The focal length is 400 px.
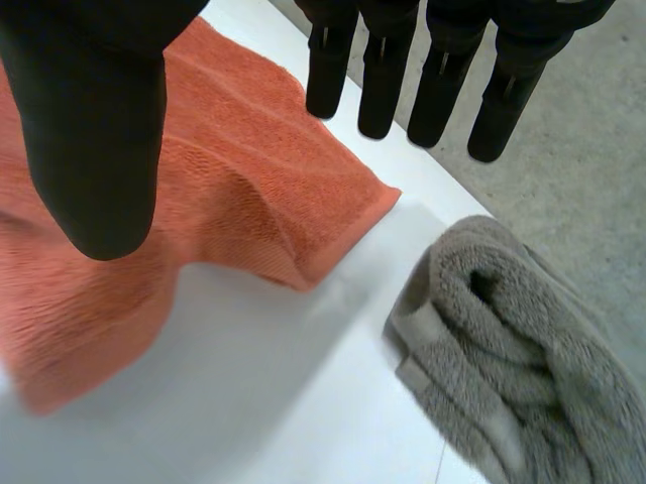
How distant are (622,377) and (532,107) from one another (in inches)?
15.86

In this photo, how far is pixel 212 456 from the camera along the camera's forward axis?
159mm

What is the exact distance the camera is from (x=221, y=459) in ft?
0.525

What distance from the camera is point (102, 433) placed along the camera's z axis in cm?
14.3

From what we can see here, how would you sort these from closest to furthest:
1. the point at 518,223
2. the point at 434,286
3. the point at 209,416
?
1. the point at 209,416
2. the point at 434,286
3. the point at 518,223

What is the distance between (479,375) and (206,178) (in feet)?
0.618

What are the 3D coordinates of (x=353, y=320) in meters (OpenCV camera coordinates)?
(0.021, 0.050, 0.245)

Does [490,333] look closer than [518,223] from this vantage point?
Yes

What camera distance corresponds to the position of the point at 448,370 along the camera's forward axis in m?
0.224

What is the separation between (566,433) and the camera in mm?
224

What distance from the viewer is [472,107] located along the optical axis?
0.534 meters

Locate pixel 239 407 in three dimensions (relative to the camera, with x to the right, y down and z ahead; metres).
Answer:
(-0.035, 0.075, 0.175)

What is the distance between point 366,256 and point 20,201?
0.209m

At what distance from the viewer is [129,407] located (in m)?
0.151

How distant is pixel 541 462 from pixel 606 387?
61 mm

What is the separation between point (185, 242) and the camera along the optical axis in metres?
0.194
